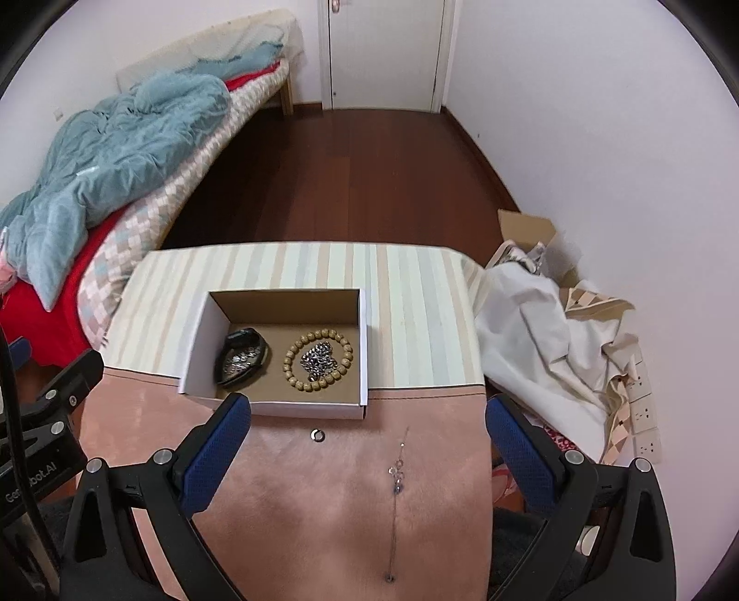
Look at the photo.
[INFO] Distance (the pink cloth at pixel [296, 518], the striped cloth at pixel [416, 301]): 297 millimetres
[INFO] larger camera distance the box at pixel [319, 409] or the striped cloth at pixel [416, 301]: the striped cloth
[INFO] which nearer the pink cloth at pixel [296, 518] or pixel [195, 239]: the pink cloth at pixel [296, 518]
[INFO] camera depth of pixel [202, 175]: 666 millimetres
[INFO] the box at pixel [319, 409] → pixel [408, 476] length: 120 millimetres
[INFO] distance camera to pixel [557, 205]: 790 millimetres
